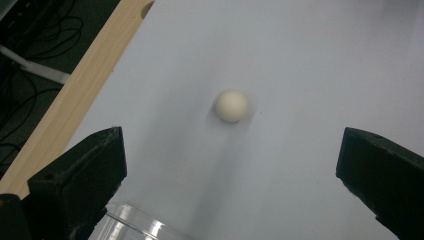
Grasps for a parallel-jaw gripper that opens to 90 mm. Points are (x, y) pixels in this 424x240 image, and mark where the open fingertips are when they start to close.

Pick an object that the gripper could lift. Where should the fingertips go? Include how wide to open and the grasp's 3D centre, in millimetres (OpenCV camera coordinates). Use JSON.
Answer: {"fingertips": [[210, 117], [255, 106]], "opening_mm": 60, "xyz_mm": [27, -11, 282]}

